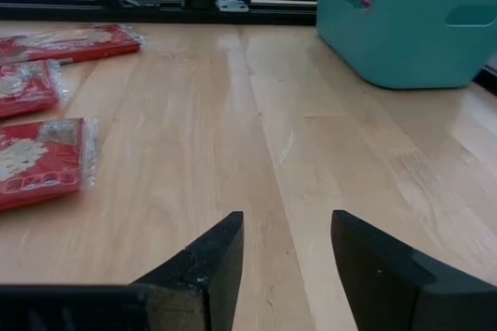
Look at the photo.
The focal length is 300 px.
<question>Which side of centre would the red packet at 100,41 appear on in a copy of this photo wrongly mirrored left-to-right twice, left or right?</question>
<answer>left</answer>
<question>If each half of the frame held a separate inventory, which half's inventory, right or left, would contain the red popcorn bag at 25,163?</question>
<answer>left</answer>
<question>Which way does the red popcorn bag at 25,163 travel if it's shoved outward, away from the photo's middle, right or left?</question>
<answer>left</answer>
